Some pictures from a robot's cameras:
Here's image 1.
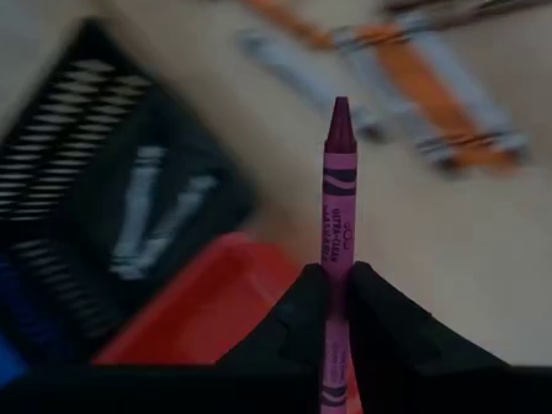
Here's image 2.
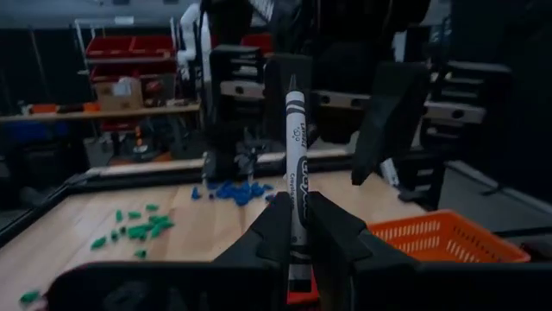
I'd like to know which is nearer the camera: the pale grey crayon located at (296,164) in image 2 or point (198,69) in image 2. the pale grey crayon located at (296,164) in image 2
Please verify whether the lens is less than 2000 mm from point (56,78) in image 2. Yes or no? no
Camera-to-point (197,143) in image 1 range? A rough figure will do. 225 mm
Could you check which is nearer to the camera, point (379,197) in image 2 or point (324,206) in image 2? point (324,206) in image 2
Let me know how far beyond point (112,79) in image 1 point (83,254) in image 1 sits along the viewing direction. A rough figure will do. 57 mm
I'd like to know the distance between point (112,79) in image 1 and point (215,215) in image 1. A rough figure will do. 85 mm
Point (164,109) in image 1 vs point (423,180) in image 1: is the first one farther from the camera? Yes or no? yes
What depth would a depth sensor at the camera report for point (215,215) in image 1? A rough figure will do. 226 mm
